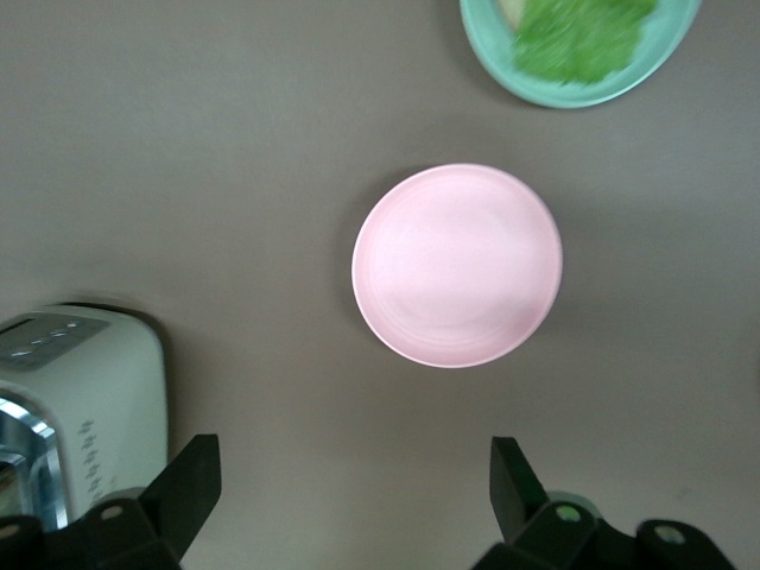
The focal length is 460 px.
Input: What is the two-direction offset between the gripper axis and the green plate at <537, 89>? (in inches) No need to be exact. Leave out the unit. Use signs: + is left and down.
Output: (-6, -9)
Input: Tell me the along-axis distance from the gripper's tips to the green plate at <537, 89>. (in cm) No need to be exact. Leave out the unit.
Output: 26
